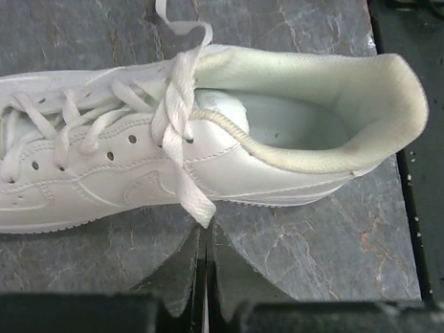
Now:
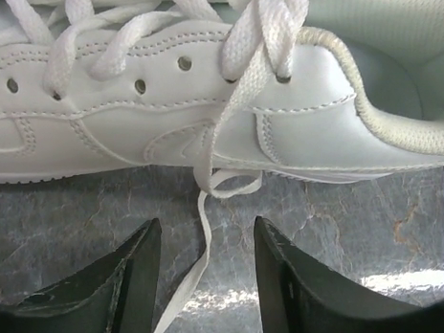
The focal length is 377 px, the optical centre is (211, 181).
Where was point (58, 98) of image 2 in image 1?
[63, 169]
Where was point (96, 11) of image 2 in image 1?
[81, 114]
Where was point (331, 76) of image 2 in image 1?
[217, 135]
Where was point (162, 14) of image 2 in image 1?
[117, 111]
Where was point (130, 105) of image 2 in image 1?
[107, 168]
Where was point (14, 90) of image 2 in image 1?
[37, 168]
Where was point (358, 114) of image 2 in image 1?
[250, 154]
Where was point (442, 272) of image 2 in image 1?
[412, 272]
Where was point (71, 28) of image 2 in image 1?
[65, 127]
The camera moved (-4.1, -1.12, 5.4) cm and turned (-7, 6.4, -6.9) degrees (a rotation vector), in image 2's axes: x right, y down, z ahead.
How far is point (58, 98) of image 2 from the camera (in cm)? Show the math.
Match in image 1: (63, 169)
Lens distortion: small
Without the rotation = (63, 169) rotated by (7, -6.4, 6.9) degrees = (15, 99)
Parallax in x = 15 - 58 = -43 px
Pixels from centre = 15 - 211 = -196 px
Depth = (focal length × move right - pixels from centre × move ahead) / parallax = (377 × (-4.1) - (-196) × 5.4) / (-43) = (-1545.7 - (-1058.4)) / (-43) = -487.3 / (-43) = 11.3 cm
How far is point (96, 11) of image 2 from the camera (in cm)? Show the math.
Match in image 1: (81, 114)
Lens distortion: small
Without the rotation = (81, 114) rotated by (7, -6.4, 6.9) degrees = (39, 42)
Parallax in x = 39 - 96 = -57 px
Pixels from centre = 39 - 211 = -172 px
Depth = (focal length × move right - pixels from centre × move ahead) / parallax = (377 × (-4.1) - (-172) × 5.4) / (-57) = (-1545.7 - (-928.8)) / (-57) = -616.9 / (-57) = 10.8 cm
